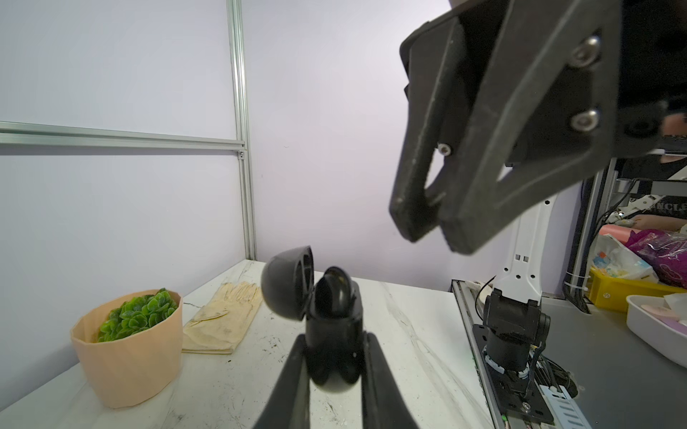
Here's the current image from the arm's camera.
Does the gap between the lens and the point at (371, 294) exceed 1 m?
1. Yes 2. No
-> 2.
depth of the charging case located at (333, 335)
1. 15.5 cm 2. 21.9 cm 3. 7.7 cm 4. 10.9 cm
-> 3.
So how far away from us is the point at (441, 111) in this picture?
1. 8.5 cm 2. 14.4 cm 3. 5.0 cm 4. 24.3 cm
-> 1.
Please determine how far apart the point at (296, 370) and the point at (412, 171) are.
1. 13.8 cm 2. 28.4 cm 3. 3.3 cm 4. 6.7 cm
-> 4.
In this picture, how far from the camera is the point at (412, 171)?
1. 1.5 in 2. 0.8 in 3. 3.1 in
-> 3.
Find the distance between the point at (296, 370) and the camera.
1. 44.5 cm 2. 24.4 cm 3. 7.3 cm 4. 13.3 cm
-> 3.
